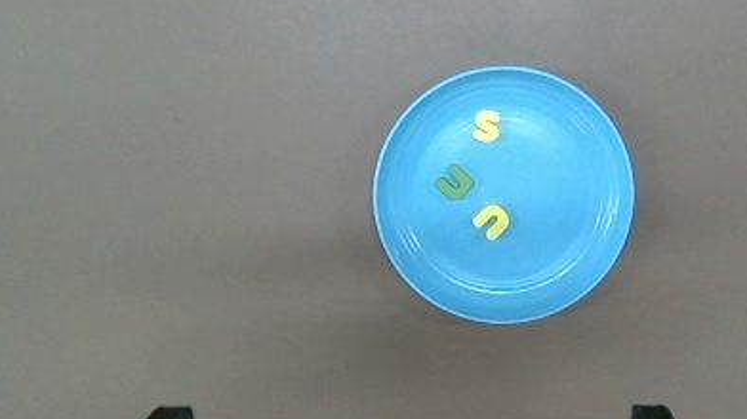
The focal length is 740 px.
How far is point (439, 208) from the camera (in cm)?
57.7
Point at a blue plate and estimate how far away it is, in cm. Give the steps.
Pixel: (504, 174)
Edge pixels: (374, 195), (633, 195)
Span in the image = 633 - 374 = 259 px
Physical span ≈ 19.6 cm
Depth = focal length · physical span / span in the image = 740 · 19.6 / 259 = 56.0 cm
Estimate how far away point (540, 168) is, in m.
0.58
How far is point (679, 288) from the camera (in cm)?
59.0
